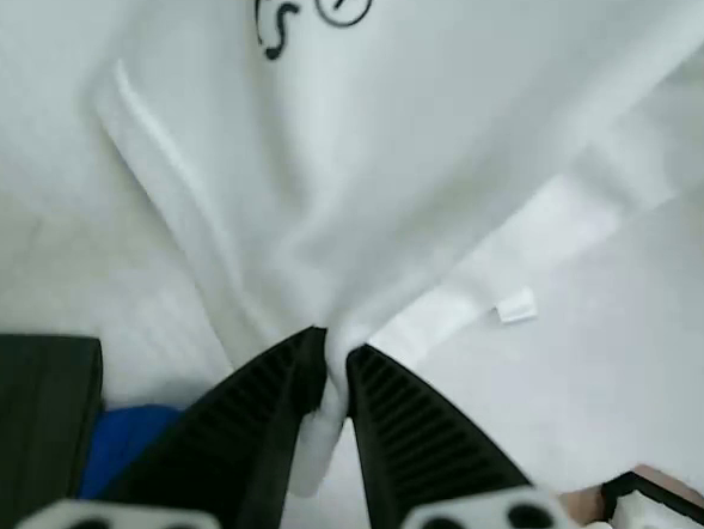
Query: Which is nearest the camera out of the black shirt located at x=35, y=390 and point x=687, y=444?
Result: The black shirt located at x=35, y=390
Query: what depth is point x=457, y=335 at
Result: Around 21.0 cm
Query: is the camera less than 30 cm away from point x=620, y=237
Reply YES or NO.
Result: YES
